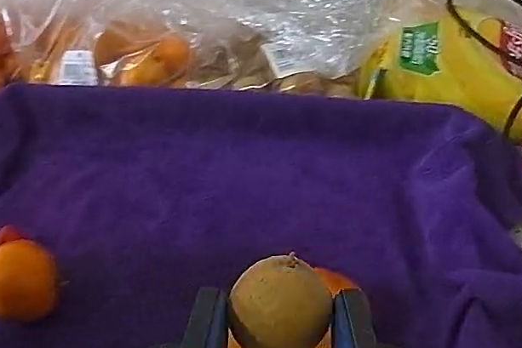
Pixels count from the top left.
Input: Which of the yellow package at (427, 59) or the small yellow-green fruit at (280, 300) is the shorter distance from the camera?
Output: Looks like the small yellow-green fruit.
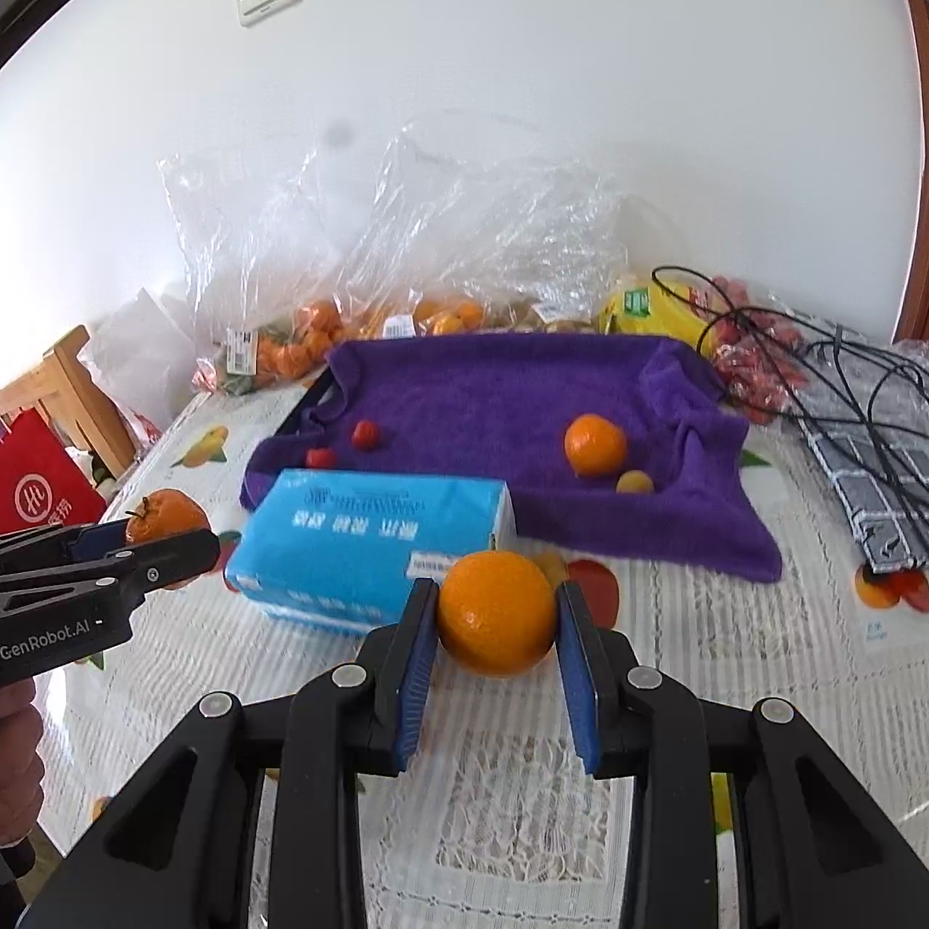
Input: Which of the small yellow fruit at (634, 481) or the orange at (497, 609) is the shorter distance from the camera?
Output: Looks like the orange.
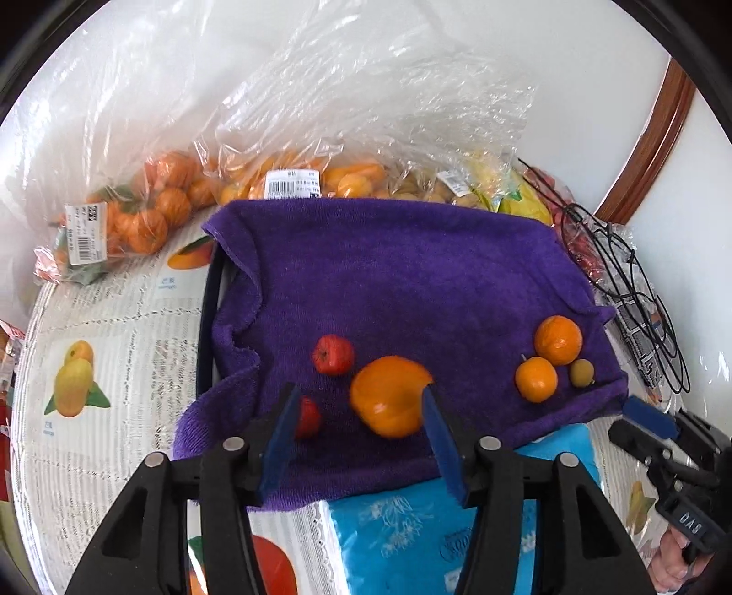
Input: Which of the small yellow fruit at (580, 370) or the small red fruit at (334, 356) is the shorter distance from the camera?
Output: Looks like the small red fruit.
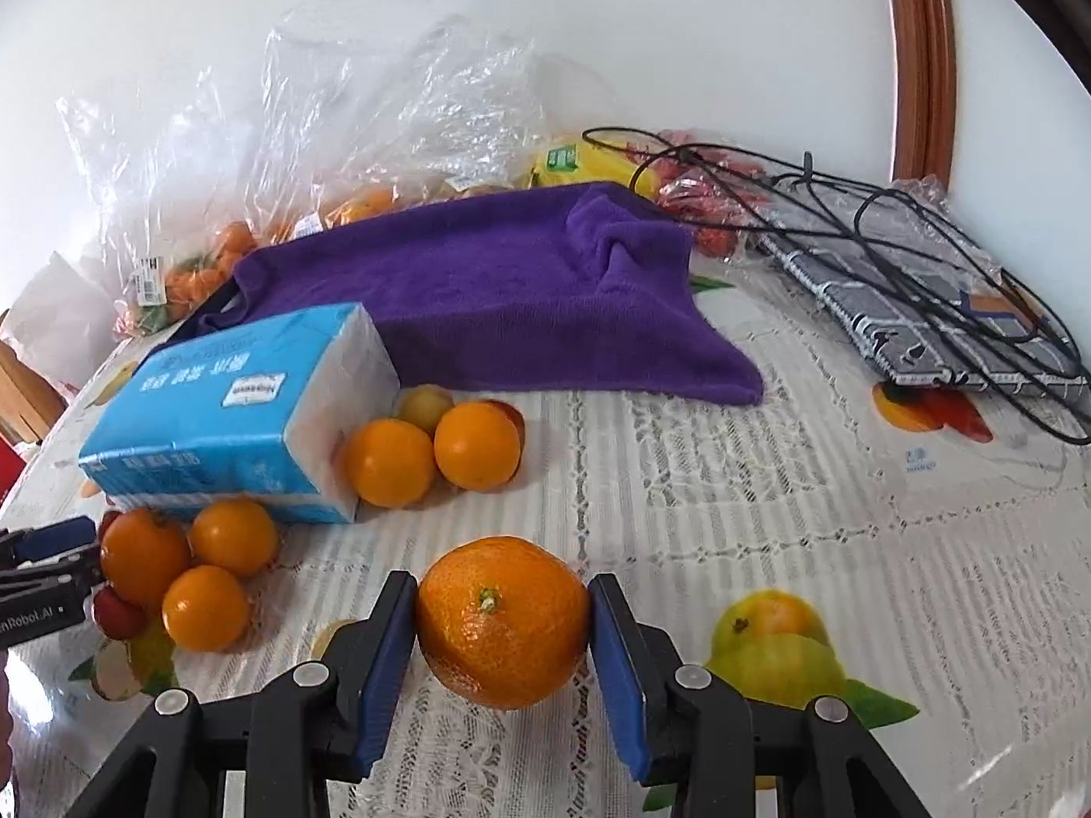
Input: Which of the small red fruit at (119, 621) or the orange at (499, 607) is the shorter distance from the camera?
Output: Looks like the orange.
